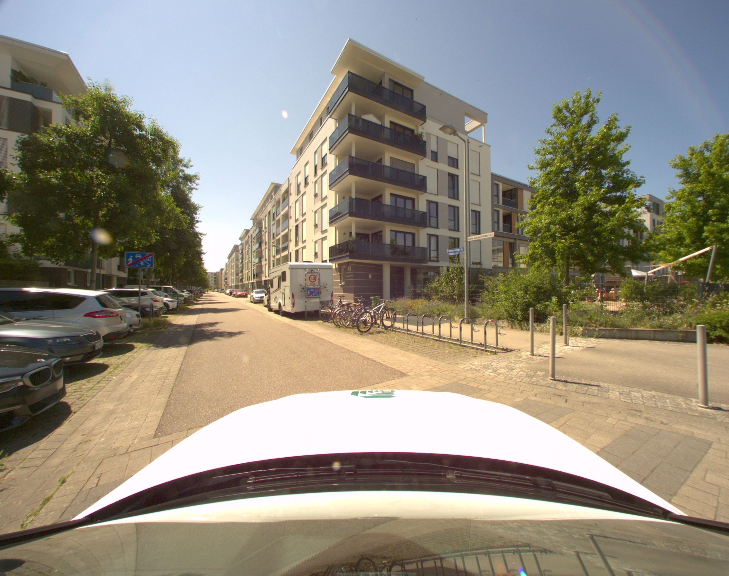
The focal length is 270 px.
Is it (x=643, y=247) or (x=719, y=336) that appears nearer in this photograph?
(x=719, y=336)

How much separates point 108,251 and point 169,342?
772 centimetres

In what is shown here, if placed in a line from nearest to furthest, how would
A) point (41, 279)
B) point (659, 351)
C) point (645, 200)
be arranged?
point (659, 351)
point (645, 200)
point (41, 279)

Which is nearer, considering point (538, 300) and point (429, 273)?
point (538, 300)

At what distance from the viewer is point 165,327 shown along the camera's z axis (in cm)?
1141

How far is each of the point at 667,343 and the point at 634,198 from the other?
20.9 ft

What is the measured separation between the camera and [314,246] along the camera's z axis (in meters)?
26.0

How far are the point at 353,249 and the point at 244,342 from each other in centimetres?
1181

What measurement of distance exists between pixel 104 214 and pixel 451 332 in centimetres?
1312

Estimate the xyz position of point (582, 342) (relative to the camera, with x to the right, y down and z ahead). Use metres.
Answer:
(5.01, 1.30, 6.44)

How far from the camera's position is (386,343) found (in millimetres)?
6961

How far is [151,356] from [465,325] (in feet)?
29.9

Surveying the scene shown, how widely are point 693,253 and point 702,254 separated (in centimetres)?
38

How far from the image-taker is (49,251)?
11038mm

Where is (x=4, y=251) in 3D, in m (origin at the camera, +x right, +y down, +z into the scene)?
(-24.09, -2.26, 17.98)

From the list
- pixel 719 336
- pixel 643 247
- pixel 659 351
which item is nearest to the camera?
pixel 659 351

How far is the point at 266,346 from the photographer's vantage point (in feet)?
23.6

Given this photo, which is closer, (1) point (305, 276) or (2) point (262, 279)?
(1) point (305, 276)

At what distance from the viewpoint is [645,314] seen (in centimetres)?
779

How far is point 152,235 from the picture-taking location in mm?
13756

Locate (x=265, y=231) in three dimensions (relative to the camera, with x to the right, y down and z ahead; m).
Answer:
(-18.63, -9.60, 48.67)

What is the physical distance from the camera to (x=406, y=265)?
936 inches

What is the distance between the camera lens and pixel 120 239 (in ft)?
37.2
